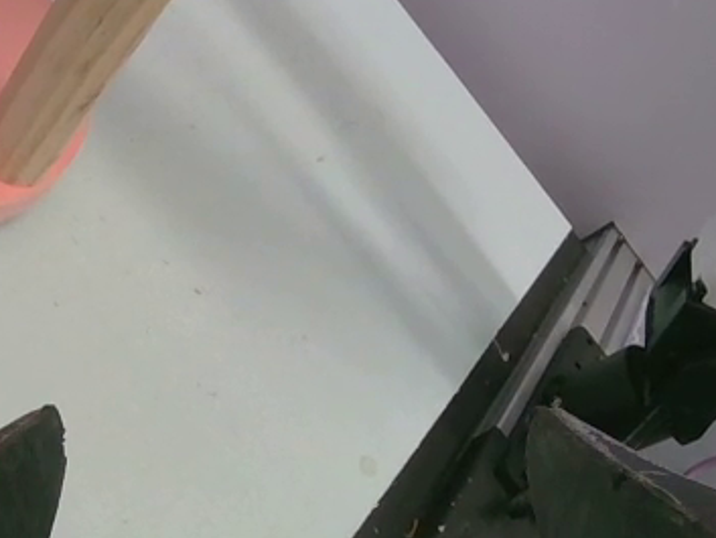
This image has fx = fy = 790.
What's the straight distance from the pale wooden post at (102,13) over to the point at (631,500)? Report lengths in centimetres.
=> 21 cm
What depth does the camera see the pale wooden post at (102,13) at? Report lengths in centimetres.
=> 25 cm
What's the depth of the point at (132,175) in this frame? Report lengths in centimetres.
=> 39 cm
